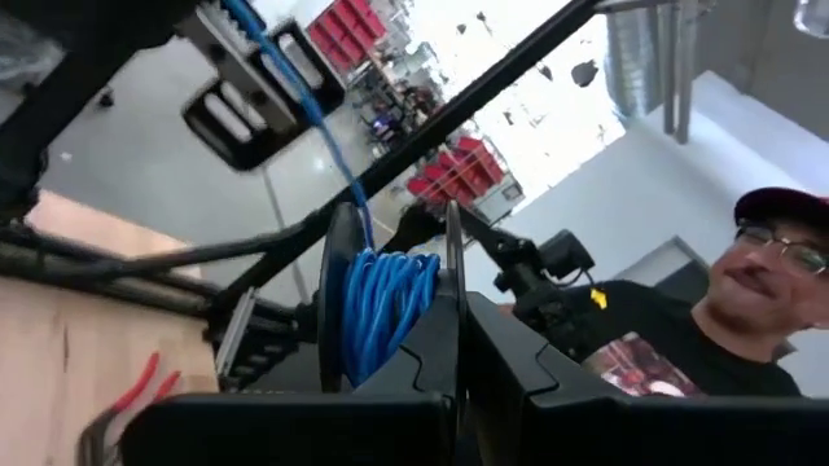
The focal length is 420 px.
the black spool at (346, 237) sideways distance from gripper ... 0.03 meters left
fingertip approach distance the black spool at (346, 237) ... 0.02 meters
